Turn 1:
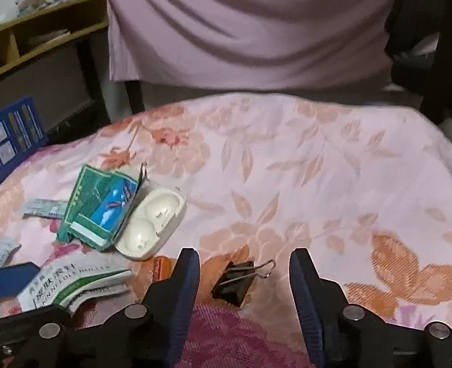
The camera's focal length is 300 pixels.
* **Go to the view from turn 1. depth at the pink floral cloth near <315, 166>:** 215 mm
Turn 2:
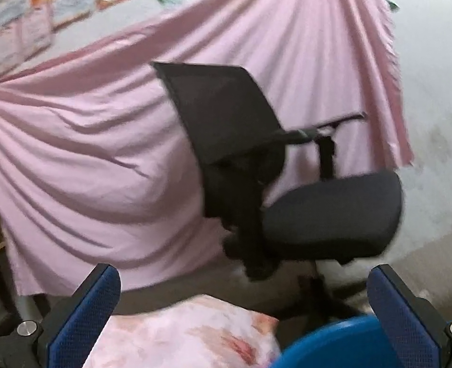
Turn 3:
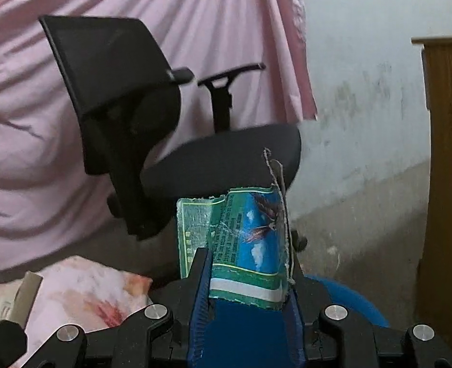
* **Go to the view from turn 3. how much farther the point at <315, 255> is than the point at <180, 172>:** 426 mm
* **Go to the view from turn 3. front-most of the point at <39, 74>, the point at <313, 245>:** the point at <39, 74>
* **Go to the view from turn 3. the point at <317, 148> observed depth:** 1261 mm
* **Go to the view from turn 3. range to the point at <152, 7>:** 885 mm
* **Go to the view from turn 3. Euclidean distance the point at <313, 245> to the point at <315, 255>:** 64 mm
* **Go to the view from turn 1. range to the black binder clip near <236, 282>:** 147 mm
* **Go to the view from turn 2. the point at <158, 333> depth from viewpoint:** 334 mm
